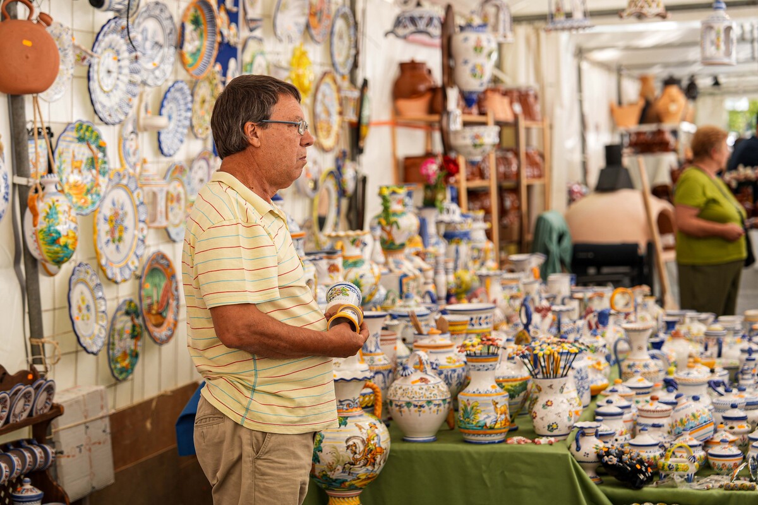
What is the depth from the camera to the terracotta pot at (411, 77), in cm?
551.6
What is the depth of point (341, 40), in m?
4.910
